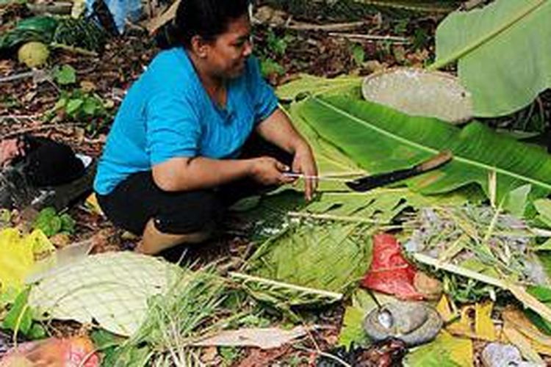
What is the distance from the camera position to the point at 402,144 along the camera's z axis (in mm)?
3678

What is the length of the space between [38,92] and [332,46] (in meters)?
1.48

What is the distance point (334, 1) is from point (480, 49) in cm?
229

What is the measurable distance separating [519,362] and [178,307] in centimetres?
98

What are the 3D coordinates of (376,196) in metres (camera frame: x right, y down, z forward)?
(0.35, 0.04, 3.58)

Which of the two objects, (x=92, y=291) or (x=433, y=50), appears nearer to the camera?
(x=92, y=291)

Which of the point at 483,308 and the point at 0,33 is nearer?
the point at 483,308

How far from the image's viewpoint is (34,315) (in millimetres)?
3137

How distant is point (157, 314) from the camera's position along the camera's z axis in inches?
119

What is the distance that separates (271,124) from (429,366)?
1.09 meters

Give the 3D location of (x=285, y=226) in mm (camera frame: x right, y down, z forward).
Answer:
(33, 142, 3451)

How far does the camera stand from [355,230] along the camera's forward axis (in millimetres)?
3404

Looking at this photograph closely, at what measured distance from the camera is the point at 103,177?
3445 mm

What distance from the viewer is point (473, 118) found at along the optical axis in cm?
390

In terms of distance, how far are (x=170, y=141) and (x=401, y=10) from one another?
2698mm

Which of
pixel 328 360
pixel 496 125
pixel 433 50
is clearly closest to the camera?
pixel 328 360

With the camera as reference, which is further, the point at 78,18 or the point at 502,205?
the point at 78,18

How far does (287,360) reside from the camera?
9.83ft

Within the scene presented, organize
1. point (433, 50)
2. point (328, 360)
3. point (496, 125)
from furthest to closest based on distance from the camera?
point (433, 50) > point (496, 125) > point (328, 360)

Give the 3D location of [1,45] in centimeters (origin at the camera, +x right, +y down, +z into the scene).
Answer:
(-141, -71, 534)

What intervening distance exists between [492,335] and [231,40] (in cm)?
116

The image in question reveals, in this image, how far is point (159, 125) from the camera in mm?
3125

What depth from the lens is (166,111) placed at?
3.12 metres
